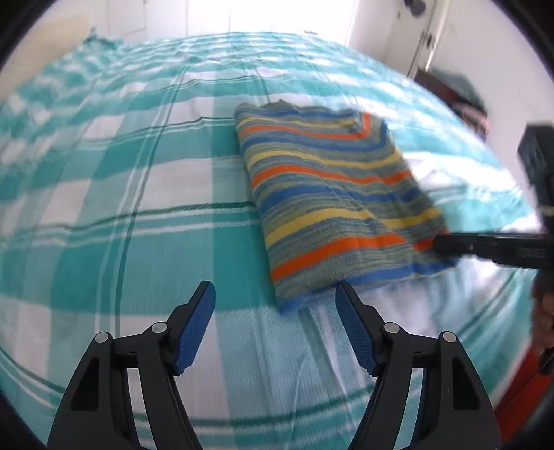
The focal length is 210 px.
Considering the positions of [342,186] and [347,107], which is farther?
[347,107]

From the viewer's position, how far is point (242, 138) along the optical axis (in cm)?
21.7

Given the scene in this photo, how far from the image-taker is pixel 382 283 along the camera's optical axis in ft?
0.469

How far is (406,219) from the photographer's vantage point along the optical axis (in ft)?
0.595

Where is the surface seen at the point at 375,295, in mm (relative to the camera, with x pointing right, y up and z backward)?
(78, -51, -147)

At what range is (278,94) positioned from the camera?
0.334m

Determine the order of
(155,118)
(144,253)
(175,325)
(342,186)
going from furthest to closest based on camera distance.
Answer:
(155,118) → (342,186) → (144,253) → (175,325)

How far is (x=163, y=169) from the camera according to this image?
0.682 feet

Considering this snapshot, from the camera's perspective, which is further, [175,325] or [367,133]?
[367,133]

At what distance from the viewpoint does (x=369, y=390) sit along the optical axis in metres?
0.105

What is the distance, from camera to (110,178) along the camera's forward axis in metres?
0.196

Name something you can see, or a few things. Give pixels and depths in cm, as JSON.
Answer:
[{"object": "teal-and-white checked bedspread", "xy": [139, 194], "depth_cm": 18.5}]

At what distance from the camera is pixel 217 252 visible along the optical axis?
15.9 centimetres

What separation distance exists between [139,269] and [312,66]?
0.634 metres

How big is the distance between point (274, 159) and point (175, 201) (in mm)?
99

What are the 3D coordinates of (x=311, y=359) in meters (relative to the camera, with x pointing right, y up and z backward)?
(0.024, -0.085, -0.120)

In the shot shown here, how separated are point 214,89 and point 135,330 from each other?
1.315ft

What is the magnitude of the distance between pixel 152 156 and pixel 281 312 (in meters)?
0.224
